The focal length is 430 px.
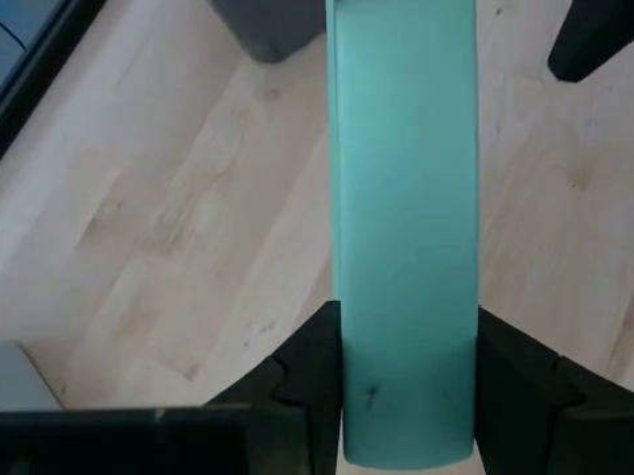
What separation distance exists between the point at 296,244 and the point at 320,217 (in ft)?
0.08

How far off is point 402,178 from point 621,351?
0.24m

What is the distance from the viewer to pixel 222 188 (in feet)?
1.08

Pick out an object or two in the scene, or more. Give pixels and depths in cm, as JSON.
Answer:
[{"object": "mint-green stapler", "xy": [403, 198], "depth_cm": 8.0}]

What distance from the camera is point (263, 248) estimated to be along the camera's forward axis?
309 millimetres

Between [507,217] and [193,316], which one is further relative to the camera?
[193,316]

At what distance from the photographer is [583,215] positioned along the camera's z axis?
0.26 m

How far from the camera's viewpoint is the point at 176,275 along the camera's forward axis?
0.32 metres

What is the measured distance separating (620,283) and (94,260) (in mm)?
367

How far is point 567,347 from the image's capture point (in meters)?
0.24

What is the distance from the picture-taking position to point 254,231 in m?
0.31

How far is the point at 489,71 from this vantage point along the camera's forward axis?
0.30 meters

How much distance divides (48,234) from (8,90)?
0.428ft

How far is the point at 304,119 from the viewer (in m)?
0.33

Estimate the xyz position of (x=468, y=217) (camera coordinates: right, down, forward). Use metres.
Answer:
(0.029, -0.004, 0.080)

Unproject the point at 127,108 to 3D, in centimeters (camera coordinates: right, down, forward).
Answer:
(-15.6, -10.7, 37.1)

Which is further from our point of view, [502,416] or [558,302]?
[558,302]

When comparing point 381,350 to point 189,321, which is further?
point 189,321
